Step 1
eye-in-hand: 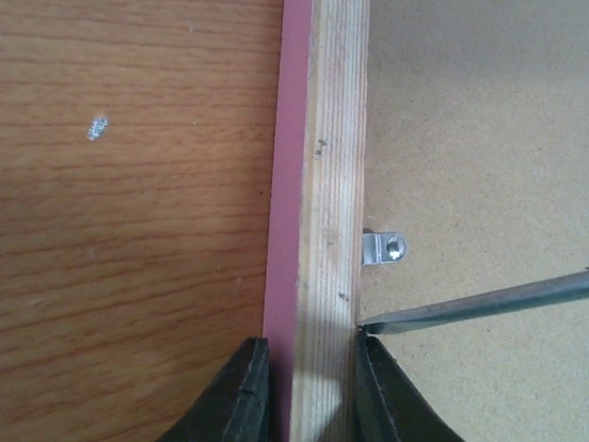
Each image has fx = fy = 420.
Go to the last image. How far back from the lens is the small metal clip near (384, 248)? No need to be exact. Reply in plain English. The camera sees the small metal clip near (384, 248) at a depth of 0.11 m.
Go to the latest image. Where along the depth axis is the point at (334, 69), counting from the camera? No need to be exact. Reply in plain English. The point at (334, 69) has a depth from the camera of 0.09 m.
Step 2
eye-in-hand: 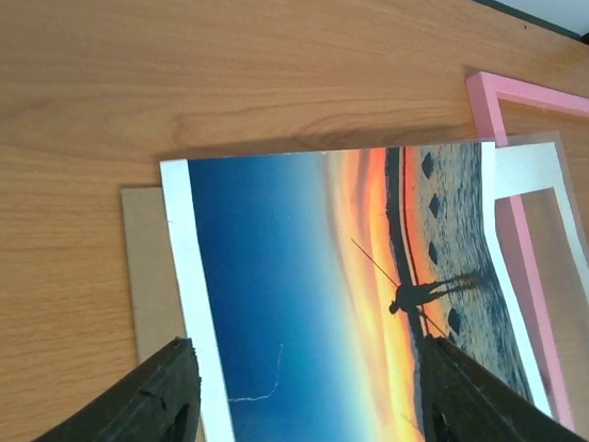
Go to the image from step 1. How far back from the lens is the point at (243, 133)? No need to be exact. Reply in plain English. The range from the camera to the point at (243, 133) is 0.10 m.
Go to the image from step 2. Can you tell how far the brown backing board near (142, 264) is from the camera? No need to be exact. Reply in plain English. Relative to the camera, the brown backing board near (142, 264) sits at a depth of 0.24 m.
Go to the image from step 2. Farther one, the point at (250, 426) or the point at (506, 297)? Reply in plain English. Of the pair the point at (250, 426) and the point at (506, 297), the one farther out is the point at (506, 297).
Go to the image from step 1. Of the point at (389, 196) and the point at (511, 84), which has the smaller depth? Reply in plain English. Comparing the point at (389, 196) and the point at (511, 84), the smaller distance from the camera belongs to the point at (389, 196).
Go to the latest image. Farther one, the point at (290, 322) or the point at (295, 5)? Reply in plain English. Of the two, the point at (290, 322) and the point at (295, 5), the farther is the point at (295, 5).
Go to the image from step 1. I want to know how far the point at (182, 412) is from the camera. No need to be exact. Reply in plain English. The point at (182, 412) sits 0.09 m from the camera.
